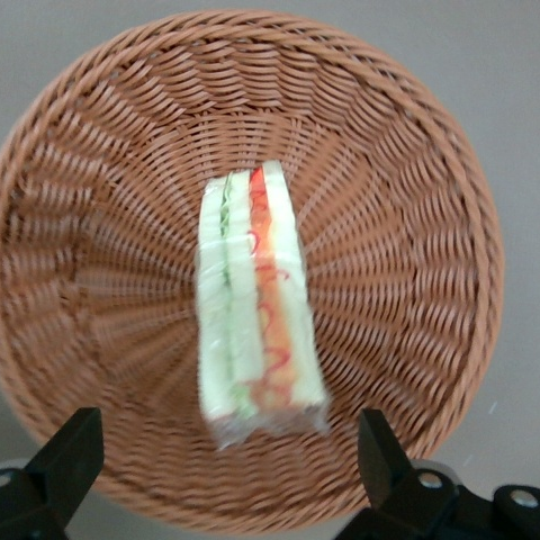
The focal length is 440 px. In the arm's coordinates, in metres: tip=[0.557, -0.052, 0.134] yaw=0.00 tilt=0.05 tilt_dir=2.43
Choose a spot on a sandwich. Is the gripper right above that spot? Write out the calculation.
Sandwich: pixel (251, 303)
Where the gripper would land: (234, 415)
Offset right in the image ~ 0.006 m
Offset up in the image ~ 0.038 m
Image right, in the arm's axes = (cos(yaw), sin(yaw)) = (cos(0.00), sin(0.00)) = (1.000, 0.000)
Image up, in the arm's axes = (-sin(yaw), cos(yaw)) = (0.000, 1.000)
Move = offset right * image right + offset up * image up = 0.006 * (1.000, 0.000) + 0.038 * (0.000, 1.000) = (0.006, 0.038) m
Goal = tip + move = (0.557, -0.052) + (0.006, 0.038) = (0.563, -0.014) m
Length of the move = sqrt(0.006**2 + 0.038**2) = 0.038 m
Lined up (within 0.02 m)? 0.038 >= 0.02, so no
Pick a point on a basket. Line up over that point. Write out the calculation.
Basket: pixel (73, 225)
Where the gripper would land: (234, 415)
Offset right in the image ~ -0.112 m
Offset up in the image ~ 0.069 m
Image right, in the arm's axes = (cos(yaw), sin(yaw)) = (cos(0.00), sin(0.00)) = (1.000, 0.000)
Image up, in the arm's axes = (-sin(yaw), cos(yaw)) = (0.000, 1.000)
Move = offset right * image right + offset up * image up = -0.112 * (1.000, 0.000) + 0.069 * (0.000, 1.000) = (-0.112, 0.069) m
Goal = tip + move = (0.557, -0.052) + (-0.112, 0.069) = (0.445, 0.017) m
Length of the move = sqrt((-0.112)**2 + 0.069**2) = 0.132 m
Lined up before moving (within 0.02 m)? 0.132 >= 0.02, so no
